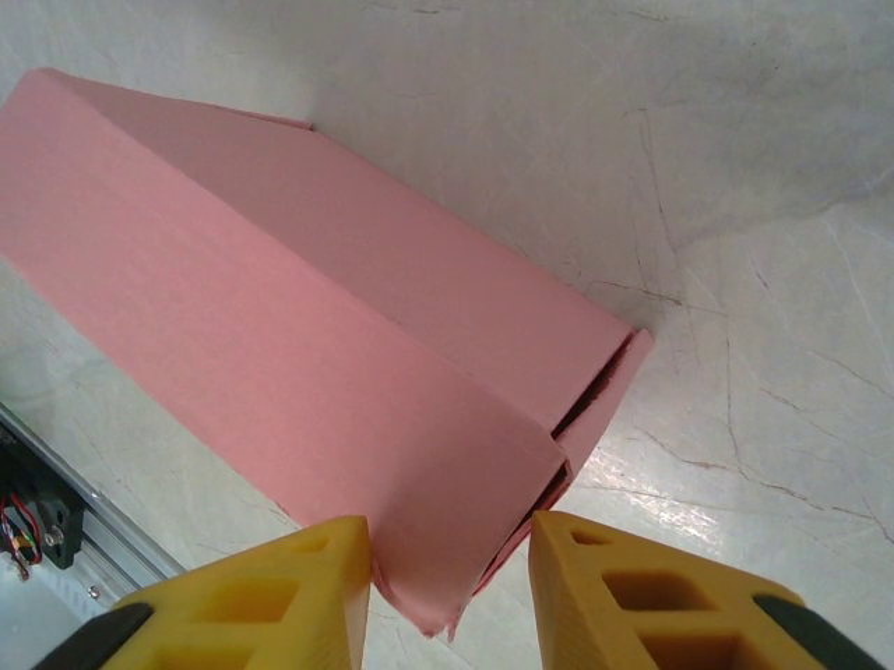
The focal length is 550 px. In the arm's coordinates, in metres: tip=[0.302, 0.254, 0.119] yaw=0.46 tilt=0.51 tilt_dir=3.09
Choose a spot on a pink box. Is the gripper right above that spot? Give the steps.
Pink box: at (414, 380)
Where the gripper would land: (449, 543)
Offset right in the picture ≈ -0.008 m
Offset up in the picture ≈ 0.027 m
Picture right, in the arm's axes = (cos(yaw), sin(yaw)) = (cos(0.46), sin(0.46)) = (0.896, 0.444)
Picture up, in the arm's axes = (-sin(yaw), cos(yaw)) = (-0.444, 0.896)
Move = offset right × picture right + offset up × picture up = -0.008 × (0.896, 0.444) + 0.027 × (-0.444, 0.896) = (-0.019, 0.021) m
Goal = tip + move = (0.302, 0.254) + (-0.019, 0.021) = (0.283, 0.275) m
Distance to move = √((-0.019)² + 0.021²) = 0.028 m
Lined up (within 0.02 m)? 0.028 ≥ 0.02, so no
